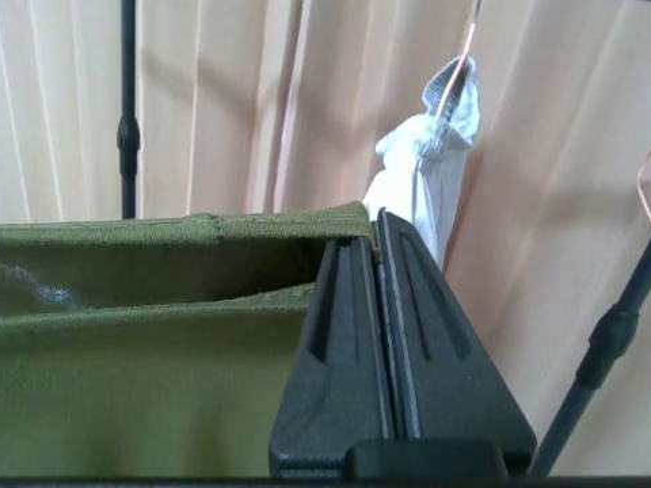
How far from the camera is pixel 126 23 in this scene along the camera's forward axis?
706mm

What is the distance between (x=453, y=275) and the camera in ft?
2.711

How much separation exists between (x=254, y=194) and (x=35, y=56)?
0.689 m

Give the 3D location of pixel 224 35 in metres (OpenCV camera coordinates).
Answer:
(-0.197, -0.408, 0.871)

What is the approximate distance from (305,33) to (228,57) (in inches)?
7.10

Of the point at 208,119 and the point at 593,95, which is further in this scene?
the point at 208,119

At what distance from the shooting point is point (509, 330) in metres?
0.815

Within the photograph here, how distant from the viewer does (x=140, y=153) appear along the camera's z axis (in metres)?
1.063

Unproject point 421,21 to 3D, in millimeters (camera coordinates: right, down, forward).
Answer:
(157, -364, 712)

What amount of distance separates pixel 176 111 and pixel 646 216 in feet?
2.966

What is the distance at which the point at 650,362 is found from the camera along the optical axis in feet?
2.336

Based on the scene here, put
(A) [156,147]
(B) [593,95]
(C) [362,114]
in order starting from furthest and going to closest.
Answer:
(A) [156,147]
(C) [362,114]
(B) [593,95]

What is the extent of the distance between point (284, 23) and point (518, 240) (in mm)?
574

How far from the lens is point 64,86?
3.619 ft

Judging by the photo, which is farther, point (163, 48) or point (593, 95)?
point (163, 48)

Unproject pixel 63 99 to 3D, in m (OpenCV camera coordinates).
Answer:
(-0.658, -0.363, 1.124)

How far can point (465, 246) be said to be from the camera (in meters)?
0.796

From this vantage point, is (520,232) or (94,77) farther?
(94,77)

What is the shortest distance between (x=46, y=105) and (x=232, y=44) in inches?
24.14

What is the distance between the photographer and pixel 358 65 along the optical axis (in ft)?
2.566

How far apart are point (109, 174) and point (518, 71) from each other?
0.975 m

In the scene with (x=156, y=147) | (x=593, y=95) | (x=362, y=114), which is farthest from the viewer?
(x=156, y=147)

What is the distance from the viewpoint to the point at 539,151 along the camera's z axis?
692 mm
